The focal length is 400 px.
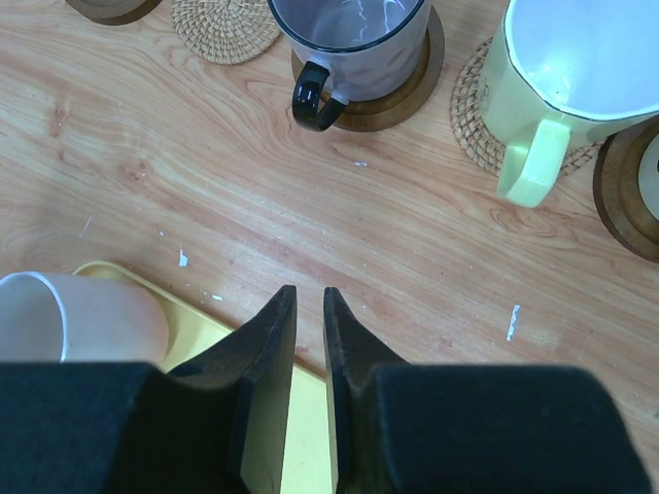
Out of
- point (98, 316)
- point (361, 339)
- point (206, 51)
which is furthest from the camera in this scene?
point (206, 51)

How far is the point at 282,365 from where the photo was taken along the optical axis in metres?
0.102

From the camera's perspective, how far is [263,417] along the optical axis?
72mm

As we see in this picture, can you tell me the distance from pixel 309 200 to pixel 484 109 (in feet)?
0.442

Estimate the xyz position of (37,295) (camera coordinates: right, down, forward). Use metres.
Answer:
(-0.202, 0.036, 0.277)

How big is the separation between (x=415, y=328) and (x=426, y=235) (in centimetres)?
6.8

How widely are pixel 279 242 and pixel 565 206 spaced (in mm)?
205

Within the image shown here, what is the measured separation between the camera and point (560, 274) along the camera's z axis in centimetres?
27.4

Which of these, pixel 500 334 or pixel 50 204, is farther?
pixel 50 204

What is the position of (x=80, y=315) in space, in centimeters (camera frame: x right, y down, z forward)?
(-14.3, 4.1, 23.1)

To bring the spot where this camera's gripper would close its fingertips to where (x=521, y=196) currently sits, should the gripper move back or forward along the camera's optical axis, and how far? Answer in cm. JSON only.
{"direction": "forward", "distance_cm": 3.7}

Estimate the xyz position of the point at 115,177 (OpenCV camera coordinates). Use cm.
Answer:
(-17.6, -5.6, 33.2)

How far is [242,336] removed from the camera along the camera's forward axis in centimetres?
9.6

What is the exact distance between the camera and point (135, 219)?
1.079ft

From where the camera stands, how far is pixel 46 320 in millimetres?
288

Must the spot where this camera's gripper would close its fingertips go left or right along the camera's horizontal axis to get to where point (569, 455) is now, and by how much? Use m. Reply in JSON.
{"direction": "right", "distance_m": 0.024}

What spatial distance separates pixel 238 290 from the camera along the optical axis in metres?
0.313

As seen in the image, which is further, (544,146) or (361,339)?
(544,146)

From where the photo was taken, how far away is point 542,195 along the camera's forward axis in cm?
18.1

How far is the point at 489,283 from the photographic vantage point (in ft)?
0.924

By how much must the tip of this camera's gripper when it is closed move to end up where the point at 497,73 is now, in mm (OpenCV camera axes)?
(88, -101, 41)

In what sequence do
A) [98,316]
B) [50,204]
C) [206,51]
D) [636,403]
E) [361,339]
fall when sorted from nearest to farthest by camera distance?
[361,339], [98,316], [636,403], [206,51], [50,204]

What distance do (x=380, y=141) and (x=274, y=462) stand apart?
24.6 cm

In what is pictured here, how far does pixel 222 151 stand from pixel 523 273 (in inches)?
9.50

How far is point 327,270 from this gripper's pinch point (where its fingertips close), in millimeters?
153

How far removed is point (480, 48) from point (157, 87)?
0.825ft
